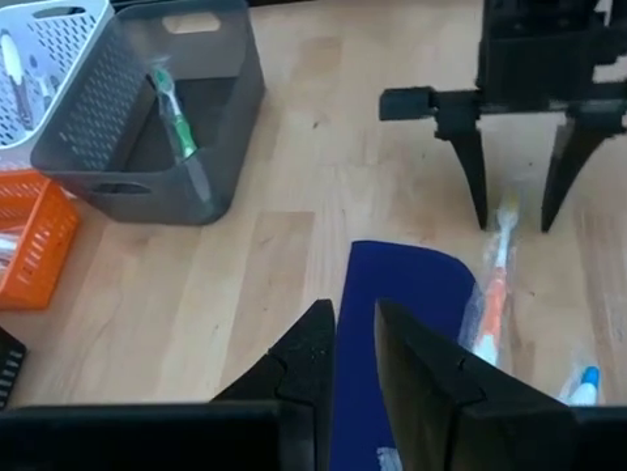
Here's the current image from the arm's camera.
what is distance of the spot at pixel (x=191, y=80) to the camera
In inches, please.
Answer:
Around 17.5 in.
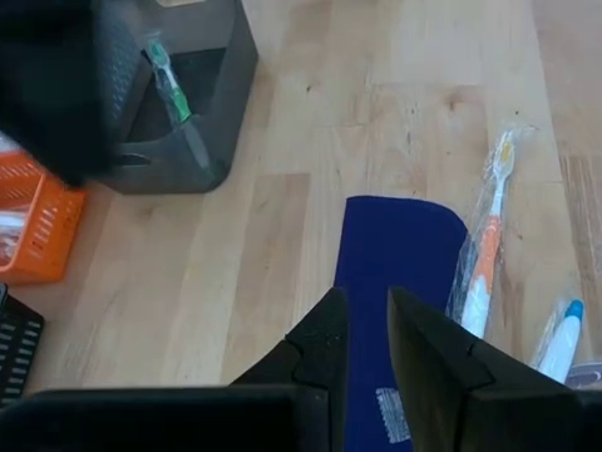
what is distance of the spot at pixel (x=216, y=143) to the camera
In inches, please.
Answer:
Around 12.9 in.
